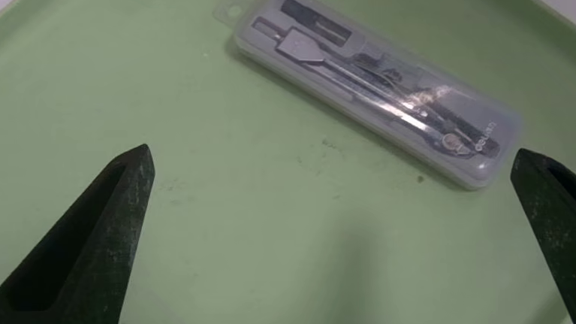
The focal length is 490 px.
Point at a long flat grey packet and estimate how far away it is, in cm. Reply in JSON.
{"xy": [375, 84], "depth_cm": 20.4}
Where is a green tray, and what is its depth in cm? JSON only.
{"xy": [40, 128], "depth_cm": 21.9}
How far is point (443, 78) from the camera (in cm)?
20.3
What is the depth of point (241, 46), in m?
0.21
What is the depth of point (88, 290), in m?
0.08
